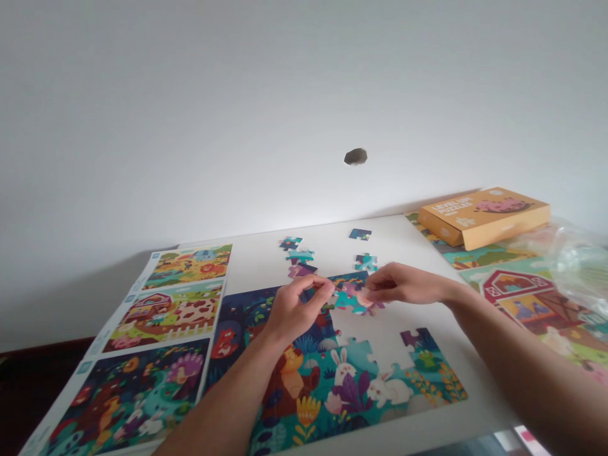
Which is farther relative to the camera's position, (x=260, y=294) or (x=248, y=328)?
(x=260, y=294)

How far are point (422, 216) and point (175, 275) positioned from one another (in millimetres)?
555

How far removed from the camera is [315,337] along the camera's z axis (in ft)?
0.962

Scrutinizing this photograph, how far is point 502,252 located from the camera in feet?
1.133

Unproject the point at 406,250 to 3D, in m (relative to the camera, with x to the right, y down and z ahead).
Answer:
(0.216, 0.062, 0.393)

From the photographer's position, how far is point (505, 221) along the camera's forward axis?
336 millimetres

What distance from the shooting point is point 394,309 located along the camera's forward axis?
1.000 feet

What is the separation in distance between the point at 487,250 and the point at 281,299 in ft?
1.365

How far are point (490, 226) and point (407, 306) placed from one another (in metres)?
0.261

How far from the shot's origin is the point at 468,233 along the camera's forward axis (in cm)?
33.5

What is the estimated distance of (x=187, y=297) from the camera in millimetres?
391

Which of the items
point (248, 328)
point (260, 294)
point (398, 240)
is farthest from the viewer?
point (398, 240)

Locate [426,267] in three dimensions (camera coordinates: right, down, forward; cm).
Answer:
(23.6, 9.9, 35.2)

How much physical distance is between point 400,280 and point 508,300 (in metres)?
0.209

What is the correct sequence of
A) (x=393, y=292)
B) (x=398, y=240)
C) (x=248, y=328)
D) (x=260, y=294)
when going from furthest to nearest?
(x=398, y=240) → (x=260, y=294) → (x=248, y=328) → (x=393, y=292)

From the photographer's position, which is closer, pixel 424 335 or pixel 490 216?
pixel 424 335

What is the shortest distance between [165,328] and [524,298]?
57.9 cm

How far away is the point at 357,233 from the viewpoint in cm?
45.9

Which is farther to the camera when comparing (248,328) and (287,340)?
(248,328)

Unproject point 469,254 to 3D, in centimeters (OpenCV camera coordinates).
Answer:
(33.5, 7.0, 35.7)

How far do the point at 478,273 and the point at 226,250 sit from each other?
1.694 feet

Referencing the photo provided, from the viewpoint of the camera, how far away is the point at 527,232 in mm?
351

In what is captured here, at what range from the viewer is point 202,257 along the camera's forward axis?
0.467 meters
